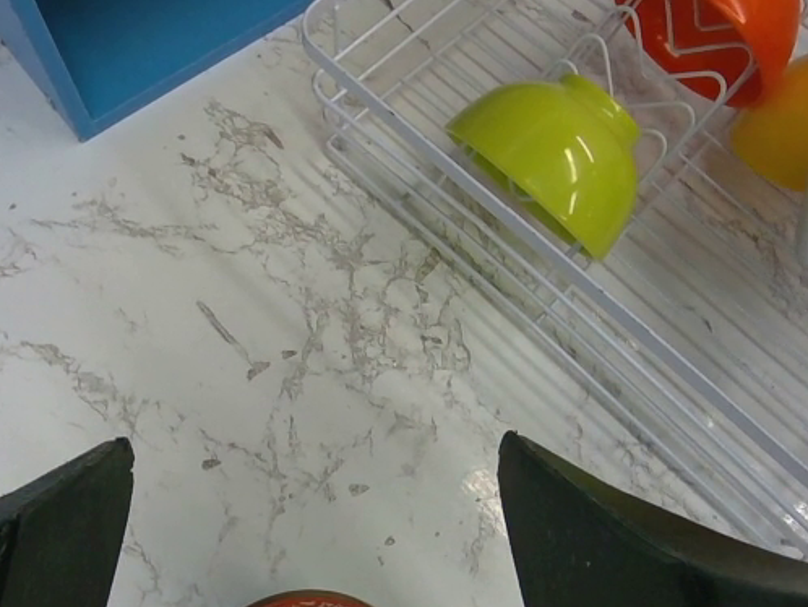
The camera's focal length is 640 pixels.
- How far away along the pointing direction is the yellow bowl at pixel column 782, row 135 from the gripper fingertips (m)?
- 0.24 m.
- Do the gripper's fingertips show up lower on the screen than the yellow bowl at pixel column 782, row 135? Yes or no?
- Yes.
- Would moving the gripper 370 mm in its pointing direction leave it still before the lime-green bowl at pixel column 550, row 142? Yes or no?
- No.
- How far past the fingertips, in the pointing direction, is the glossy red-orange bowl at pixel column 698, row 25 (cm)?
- 32 cm.
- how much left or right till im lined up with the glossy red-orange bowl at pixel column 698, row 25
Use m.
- Right: 0.23 m.
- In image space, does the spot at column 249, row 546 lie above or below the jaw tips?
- Below.
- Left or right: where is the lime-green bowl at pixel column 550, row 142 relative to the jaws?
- Right.
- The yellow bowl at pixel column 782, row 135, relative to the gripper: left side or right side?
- Right.
